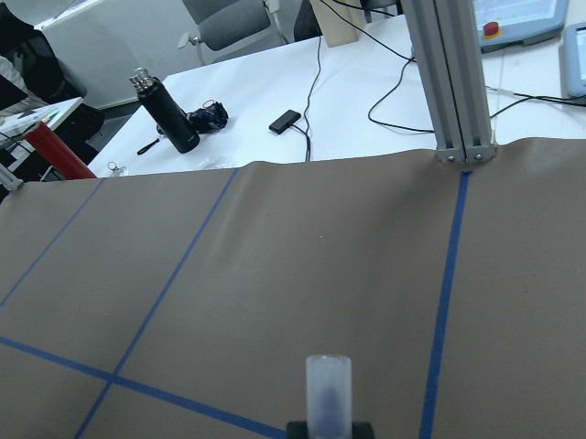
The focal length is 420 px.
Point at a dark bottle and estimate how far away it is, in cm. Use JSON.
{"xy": [156, 98], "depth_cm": 102.6}
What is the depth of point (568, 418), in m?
0.326
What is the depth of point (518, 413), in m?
0.342
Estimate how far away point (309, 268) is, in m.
0.539
